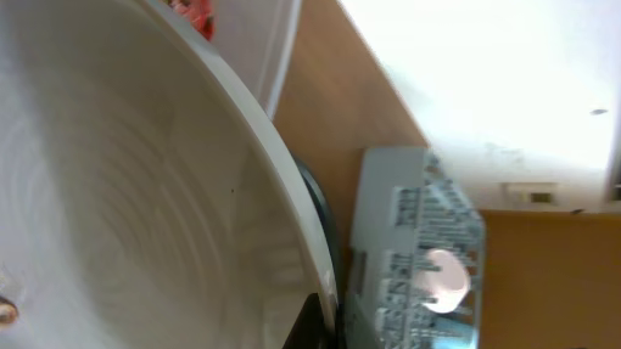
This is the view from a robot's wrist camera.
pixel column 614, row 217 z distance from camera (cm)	103.1
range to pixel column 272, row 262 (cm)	8.7
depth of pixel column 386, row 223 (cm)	56.7
